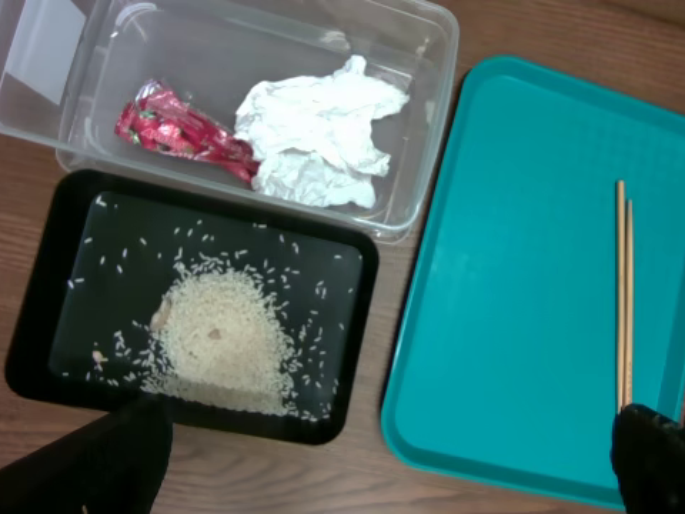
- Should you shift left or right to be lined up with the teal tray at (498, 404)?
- For the teal tray at (498, 404), it's right.
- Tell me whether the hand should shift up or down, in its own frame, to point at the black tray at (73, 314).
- Go down.
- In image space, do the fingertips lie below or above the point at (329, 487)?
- The fingertips appear above the point at (329, 487) in the frame.
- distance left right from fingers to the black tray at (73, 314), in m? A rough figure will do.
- That's 0.28 meters left.
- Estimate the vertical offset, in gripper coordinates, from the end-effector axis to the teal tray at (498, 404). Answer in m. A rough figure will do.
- Move 0.26 meters down.
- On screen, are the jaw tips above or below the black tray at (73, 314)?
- In the photo, the jaw tips are below the black tray at (73, 314).
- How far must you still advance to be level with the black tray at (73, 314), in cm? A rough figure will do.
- Still 27 centimeters.
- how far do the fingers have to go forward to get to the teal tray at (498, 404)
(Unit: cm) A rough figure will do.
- 28 centimeters in the pointing direction.
